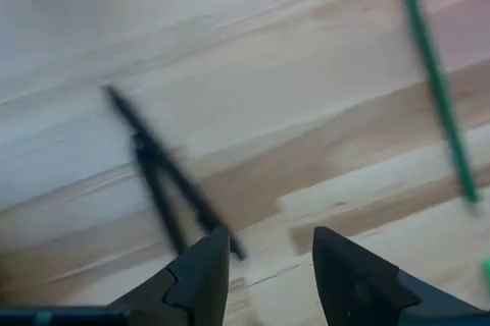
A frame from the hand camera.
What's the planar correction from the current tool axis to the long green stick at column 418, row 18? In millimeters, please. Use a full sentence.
The sideways and vertical offset from the gripper's axis to the long green stick at column 418, row 18 is 110 mm right and 88 mm up.
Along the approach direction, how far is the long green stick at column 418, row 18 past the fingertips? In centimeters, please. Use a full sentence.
Counting only the direction the gripper points, the long green stick at column 418, row 18 is ahead of the jaw tips by 16.1 cm.
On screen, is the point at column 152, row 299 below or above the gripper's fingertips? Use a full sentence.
The point at column 152, row 299 appears below the gripper's fingertips in the picture.
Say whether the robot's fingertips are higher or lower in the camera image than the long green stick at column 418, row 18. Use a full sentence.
In the camera image, the robot's fingertips appear lower than the long green stick at column 418, row 18.
